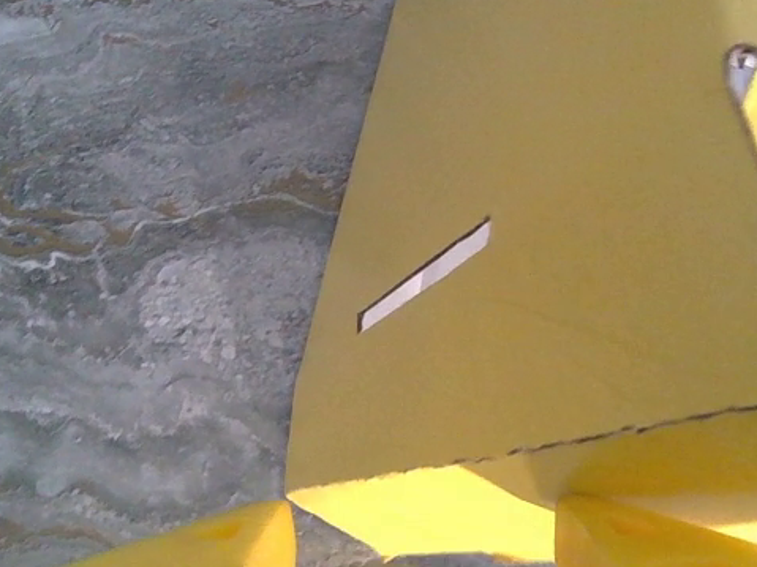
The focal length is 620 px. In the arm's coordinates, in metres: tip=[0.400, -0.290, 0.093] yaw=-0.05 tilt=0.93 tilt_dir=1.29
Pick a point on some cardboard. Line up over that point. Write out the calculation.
Cardboard: pixel (629, 346)
Where the gripper would land: (339, 558)
Error right in the picture: about 0.014 m
Error up in the picture: about 0.018 m
Picture right, in the arm's axes = (cos(yaw), sin(yaw)) = (cos(-0.05), sin(-0.05)) = (0.999, -0.050)
Picture up, in the arm's axes = (-sin(yaw), cos(yaw)) = (0.050, 0.999)
Move = error right * picture right + error up * picture up = 0.014 * (0.999, -0.050) + 0.018 * (0.050, 0.999) = (0.015, 0.017) m
New position = tip + move = (0.400, -0.290) + (0.015, 0.017) = (0.415, -0.273) m
Length of the move = sqrt(0.015^2 + 0.017^2) = 0.023 m
Lined up before the move (within 0.02 m)? 0.023 >= 0.02, so no
